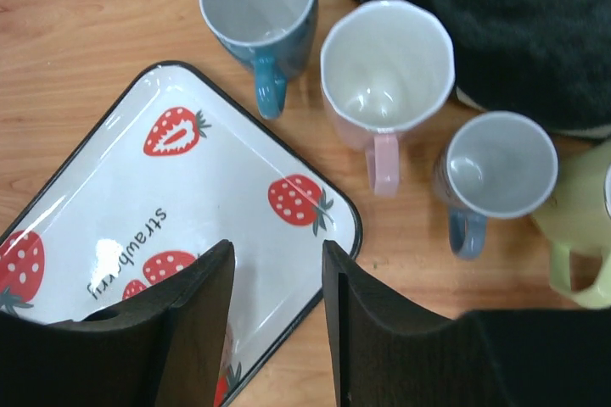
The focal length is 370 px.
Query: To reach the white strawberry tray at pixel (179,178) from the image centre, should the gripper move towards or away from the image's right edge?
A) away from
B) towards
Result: A
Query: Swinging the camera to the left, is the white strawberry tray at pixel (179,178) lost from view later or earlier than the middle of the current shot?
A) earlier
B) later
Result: B
